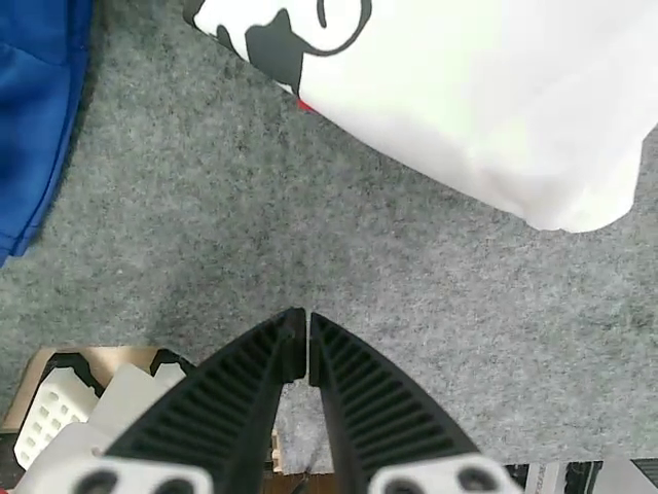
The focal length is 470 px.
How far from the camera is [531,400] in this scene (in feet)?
0.901

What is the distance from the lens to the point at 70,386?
0.803 feet

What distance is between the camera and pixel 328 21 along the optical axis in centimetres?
14.3

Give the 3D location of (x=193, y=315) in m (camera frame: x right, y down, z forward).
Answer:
(-0.069, 0.037, 0.244)

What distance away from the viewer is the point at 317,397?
0.266 m

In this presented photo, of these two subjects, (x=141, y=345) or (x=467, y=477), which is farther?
(x=141, y=345)

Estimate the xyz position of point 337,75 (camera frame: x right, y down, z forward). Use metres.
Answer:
(0.004, -0.052, 0.145)

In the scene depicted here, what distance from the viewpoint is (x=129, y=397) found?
0.665ft

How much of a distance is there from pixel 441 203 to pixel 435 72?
0.325 feet

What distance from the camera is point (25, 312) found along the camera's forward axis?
0.239m

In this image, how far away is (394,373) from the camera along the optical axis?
10.4cm

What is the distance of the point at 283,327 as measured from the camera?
0.125 m

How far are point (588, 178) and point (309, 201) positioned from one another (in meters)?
0.124

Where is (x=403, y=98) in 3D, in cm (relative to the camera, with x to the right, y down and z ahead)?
(2.4, -4.4, 14.3)

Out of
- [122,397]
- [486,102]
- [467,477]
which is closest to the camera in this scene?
[467,477]

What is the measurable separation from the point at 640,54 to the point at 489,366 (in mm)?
188

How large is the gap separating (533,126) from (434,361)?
0.164 meters

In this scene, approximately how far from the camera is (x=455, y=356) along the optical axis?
0.262 m

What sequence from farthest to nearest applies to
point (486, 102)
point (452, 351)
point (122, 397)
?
point (452, 351) → point (122, 397) → point (486, 102)

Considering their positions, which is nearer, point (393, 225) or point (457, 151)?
point (457, 151)

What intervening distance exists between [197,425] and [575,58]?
0.423ft

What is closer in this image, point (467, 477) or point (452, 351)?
point (467, 477)

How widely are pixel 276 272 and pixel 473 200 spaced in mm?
105
